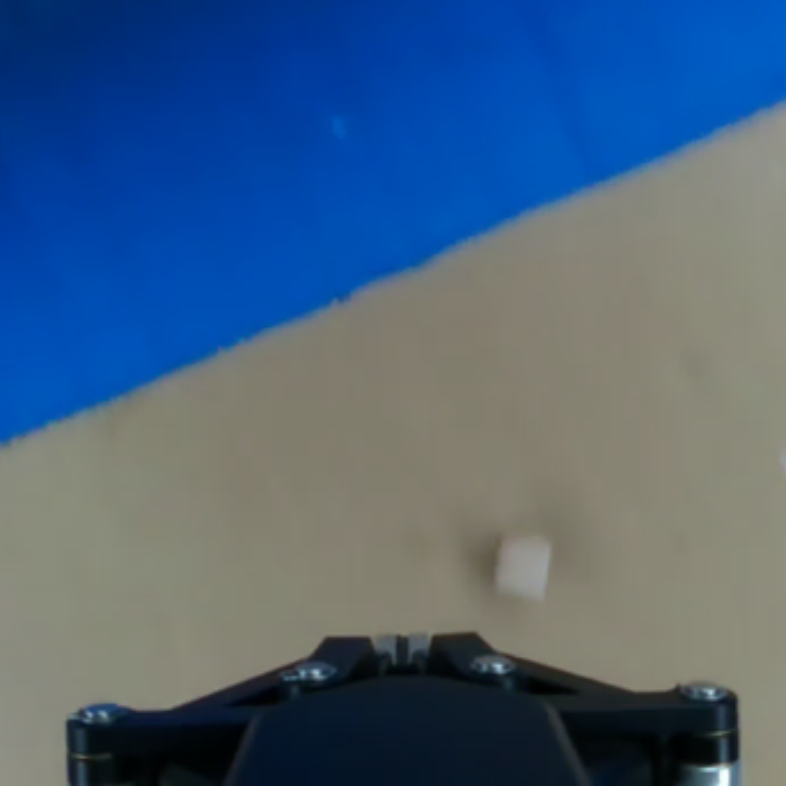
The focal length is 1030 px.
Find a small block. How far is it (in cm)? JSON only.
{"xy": [523, 562], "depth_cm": 43.1}
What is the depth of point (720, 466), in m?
0.43
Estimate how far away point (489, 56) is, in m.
0.44
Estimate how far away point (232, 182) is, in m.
0.44
